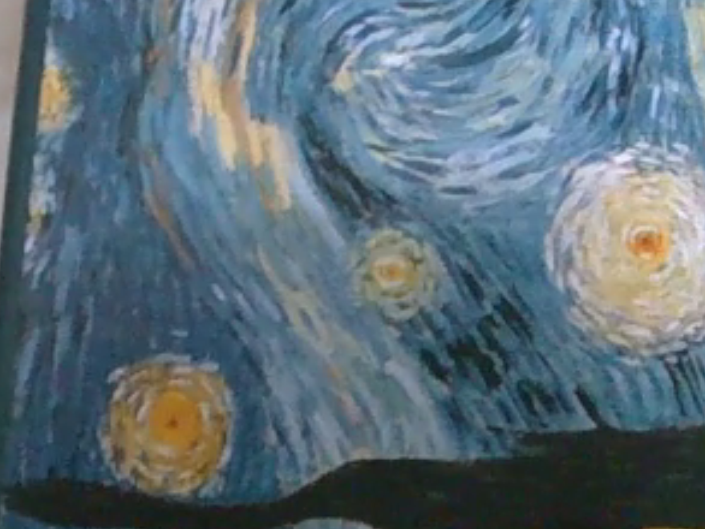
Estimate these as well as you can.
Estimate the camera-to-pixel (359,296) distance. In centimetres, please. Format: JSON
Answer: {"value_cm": 9.7}
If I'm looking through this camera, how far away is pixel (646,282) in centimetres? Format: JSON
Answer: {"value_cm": 10.3}
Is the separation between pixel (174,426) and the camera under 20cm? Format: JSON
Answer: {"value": true}
